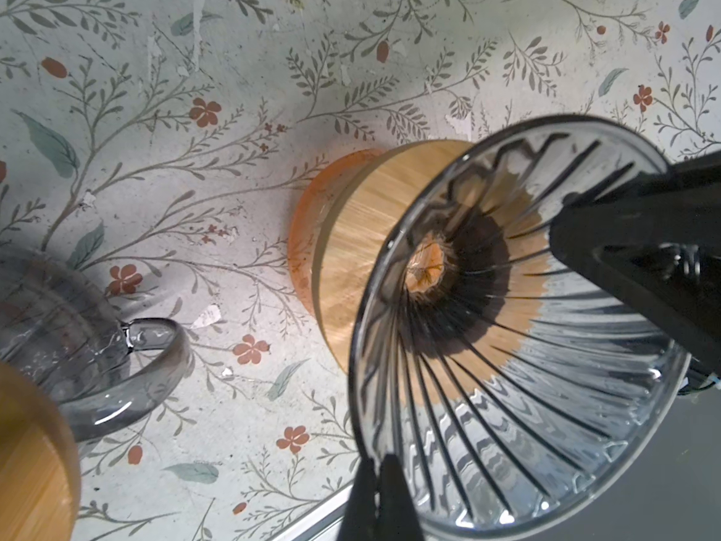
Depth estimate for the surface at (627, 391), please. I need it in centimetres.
14.0
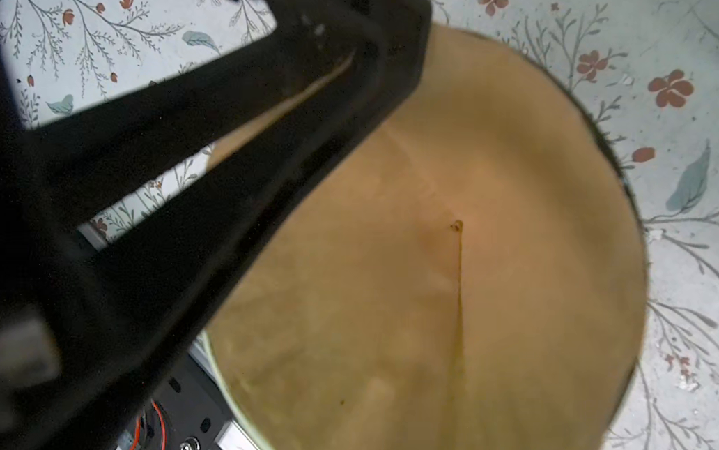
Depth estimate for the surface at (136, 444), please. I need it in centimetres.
33.0
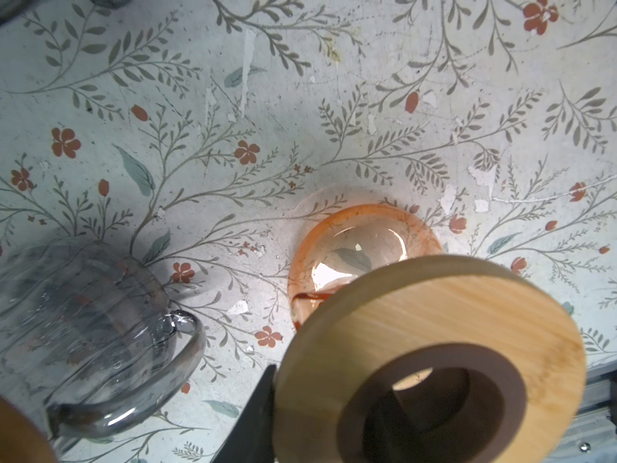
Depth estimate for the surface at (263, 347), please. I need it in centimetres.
19.8
